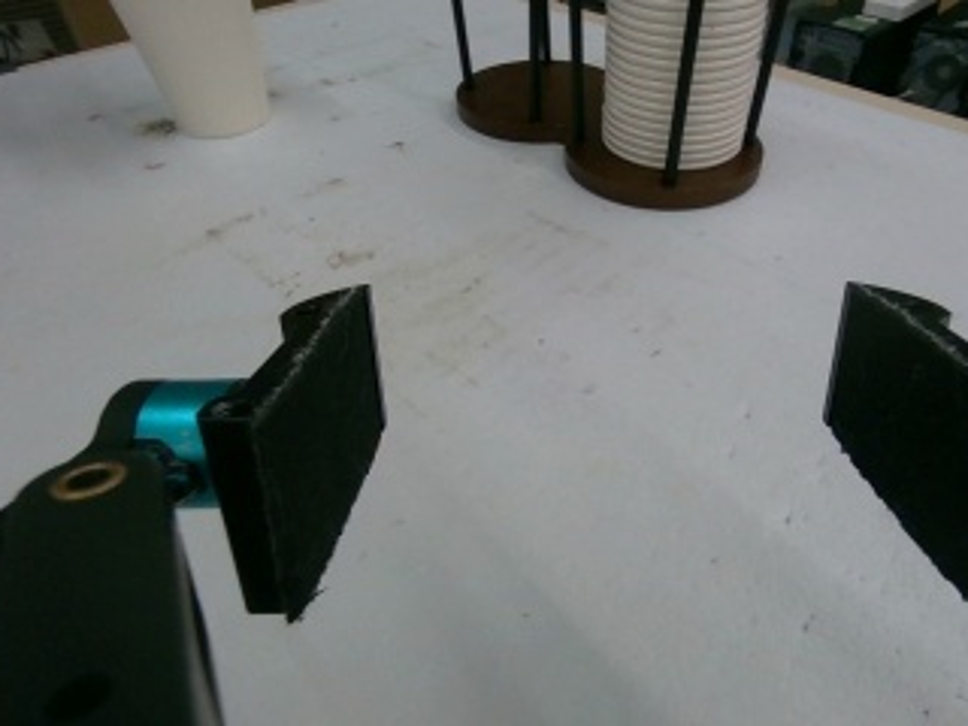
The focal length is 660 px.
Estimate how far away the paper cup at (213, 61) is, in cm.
36.1
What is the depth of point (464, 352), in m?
0.254
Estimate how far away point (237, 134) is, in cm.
39.8
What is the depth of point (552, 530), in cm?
19.6
